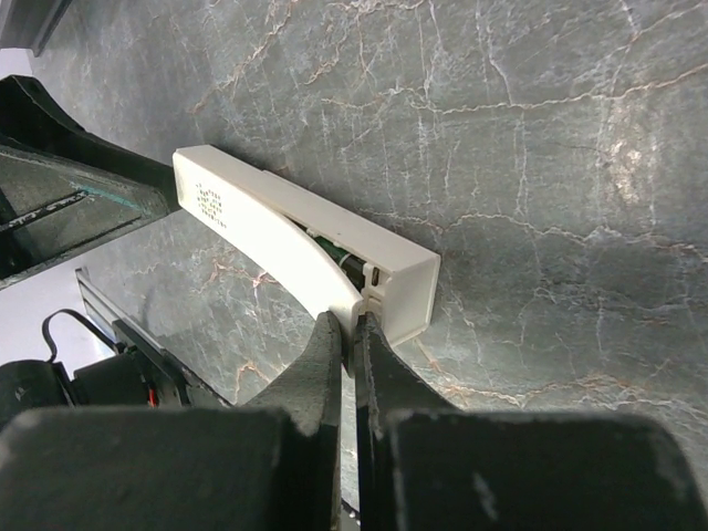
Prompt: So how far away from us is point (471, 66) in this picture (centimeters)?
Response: 12.6

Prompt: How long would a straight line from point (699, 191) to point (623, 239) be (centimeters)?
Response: 1.8

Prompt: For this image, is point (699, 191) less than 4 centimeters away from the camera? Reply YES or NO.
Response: NO

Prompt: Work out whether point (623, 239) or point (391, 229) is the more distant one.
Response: point (391, 229)

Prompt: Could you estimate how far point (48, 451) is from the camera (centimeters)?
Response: 3.2

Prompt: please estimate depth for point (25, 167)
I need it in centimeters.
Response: 21.3

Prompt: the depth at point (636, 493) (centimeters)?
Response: 3.0

